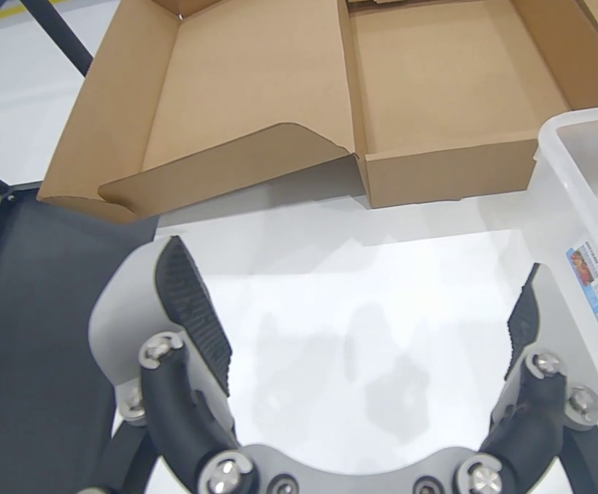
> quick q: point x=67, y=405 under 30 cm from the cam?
no
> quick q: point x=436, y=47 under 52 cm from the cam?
yes
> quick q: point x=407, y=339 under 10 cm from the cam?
no
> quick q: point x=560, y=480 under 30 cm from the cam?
yes
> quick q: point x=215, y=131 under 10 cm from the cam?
no
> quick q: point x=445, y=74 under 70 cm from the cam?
yes
